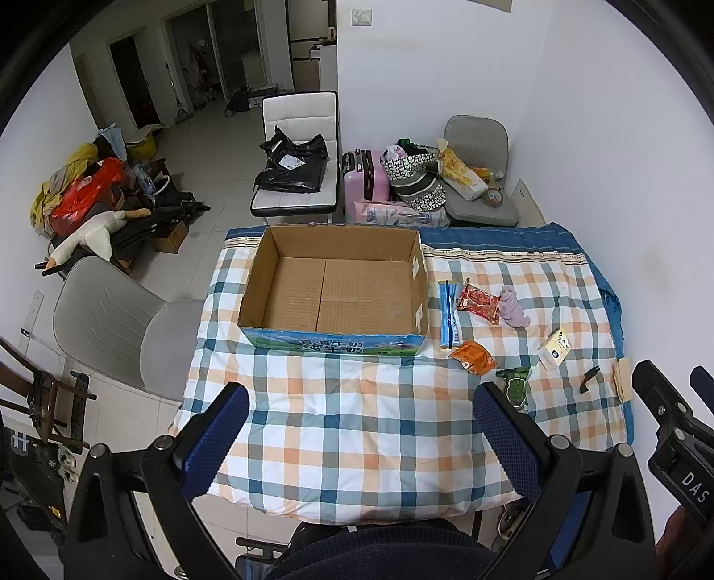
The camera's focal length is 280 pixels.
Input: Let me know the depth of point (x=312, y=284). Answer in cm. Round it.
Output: 63 centimetres
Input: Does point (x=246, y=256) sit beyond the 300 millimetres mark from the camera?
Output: yes
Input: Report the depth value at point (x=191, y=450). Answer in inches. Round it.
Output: 3 inches
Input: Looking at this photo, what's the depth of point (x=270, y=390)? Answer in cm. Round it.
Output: 50 centimetres
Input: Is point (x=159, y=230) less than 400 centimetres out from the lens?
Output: yes
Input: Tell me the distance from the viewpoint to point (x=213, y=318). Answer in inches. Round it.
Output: 23 inches
